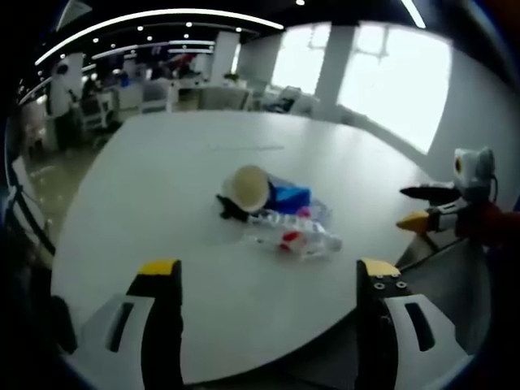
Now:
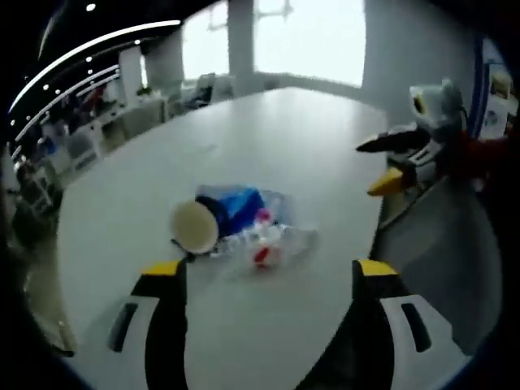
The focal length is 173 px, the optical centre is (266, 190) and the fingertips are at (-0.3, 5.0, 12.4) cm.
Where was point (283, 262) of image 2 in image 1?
[306, 255]
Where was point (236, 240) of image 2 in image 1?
[276, 215]
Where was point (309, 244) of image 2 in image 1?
[333, 250]
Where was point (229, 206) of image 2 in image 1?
[279, 193]
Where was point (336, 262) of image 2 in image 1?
[349, 274]
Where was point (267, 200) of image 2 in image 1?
[312, 203]
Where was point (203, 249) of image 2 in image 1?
[248, 209]
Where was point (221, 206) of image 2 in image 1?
[273, 188]
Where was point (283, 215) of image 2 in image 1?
[319, 220]
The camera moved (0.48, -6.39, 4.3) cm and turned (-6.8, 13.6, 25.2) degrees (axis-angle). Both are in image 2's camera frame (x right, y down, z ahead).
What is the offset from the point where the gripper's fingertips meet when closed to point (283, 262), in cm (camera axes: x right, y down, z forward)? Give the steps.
Match in image 1: (306, 255)
Lens distortion: small
Without the rotation = (306, 255) rotated by (6.8, -13.6, -25.2) degrees = (283, 218)
Parallax in y = 218 − 262 = -44 px
Pixels from centre = 218 − 190 = 28 px
Depth = (focal length × move down − pixels from centre × move ahead) ÷ parallax = (173 × (-6.39) − 28 × 4.3) ÷ (-44) = (-1105.47 − 120.4) ÷ (-44) = -1225.87 ÷ (-44) = 27.9 cm
Right of the camera ≈ 3.0 cm
Down from the camera ≈ 12.5 cm
From the fingertips = (right, down, depth) − fingertips = (3.0, 12.5, 27.9) − (-0.3, 5.0, 12.4) = (3.3, 7.5, 15.5) cm
Between the fingers? no
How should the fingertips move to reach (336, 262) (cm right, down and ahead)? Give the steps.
Match in image 1: (349, 274)
Lens distortion: large, but it mostly cancels out here
Without the rotation = (349, 274) rotated by (6.8, -13.6, -25.2) degrees = (321, 215)
Parallax in y = 215 − 262 = -47 px
Pixels from centre = 215 − 190 = 25 px
Depth = (focal length × move down − pixels from centre × move ahead) ÷ parallax = (173 × (-6.39) − 25 × 4.3) ÷ (-47) = (-1105.47 − 107.5) ÷ (-47) = -1212.97 ÷ (-47) = 25.8 cm
Right of the camera ≈ 11.9 cm
Down from the camera ≈ 12.2 cm
From the fingertips = (right, down, depth) − fingertips = (11.9, 12.2, 25.8) − (-0.3, 5.0, 12.4) = (12.2, 7.2, 13.4) cm
Between the fingers? no
